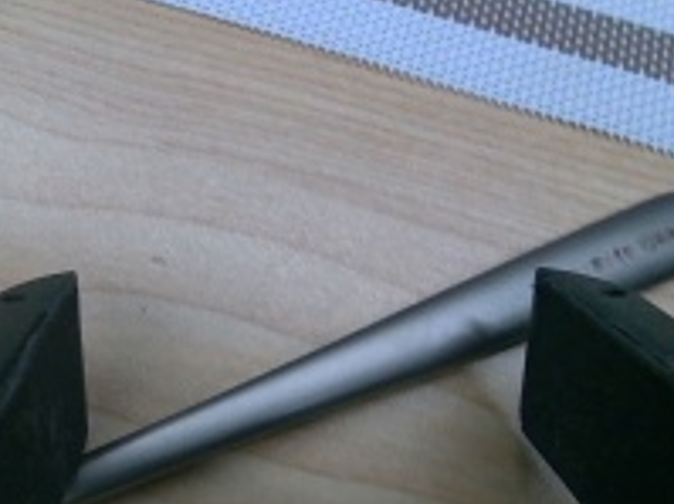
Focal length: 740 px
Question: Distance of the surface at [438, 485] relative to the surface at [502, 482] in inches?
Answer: 0.4 inches.

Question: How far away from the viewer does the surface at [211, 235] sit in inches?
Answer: 4.7 inches.

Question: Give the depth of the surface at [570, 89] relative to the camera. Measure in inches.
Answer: 5.6 inches.

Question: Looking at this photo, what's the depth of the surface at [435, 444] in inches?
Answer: 4.5 inches.

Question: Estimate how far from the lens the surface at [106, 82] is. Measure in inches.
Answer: 5.0 inches.

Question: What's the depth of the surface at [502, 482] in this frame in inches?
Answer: 4.5 inches.

